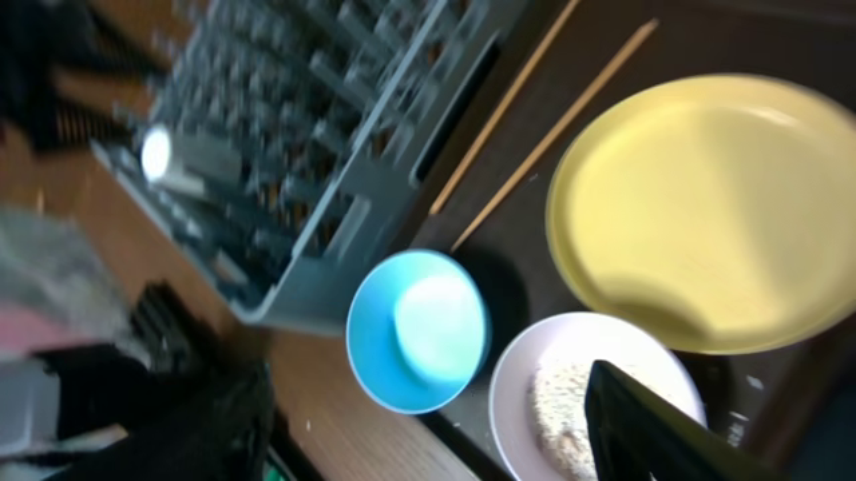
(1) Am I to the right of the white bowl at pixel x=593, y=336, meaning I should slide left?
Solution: No
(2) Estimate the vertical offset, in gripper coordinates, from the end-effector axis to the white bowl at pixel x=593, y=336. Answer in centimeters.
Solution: down by 10.1
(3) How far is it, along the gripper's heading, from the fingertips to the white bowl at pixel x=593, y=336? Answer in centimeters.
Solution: 15.5
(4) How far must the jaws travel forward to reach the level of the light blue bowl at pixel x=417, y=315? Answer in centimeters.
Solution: 24.4
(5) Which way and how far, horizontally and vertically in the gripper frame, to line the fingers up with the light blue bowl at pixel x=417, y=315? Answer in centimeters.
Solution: left by 0.7 and down by 14.7
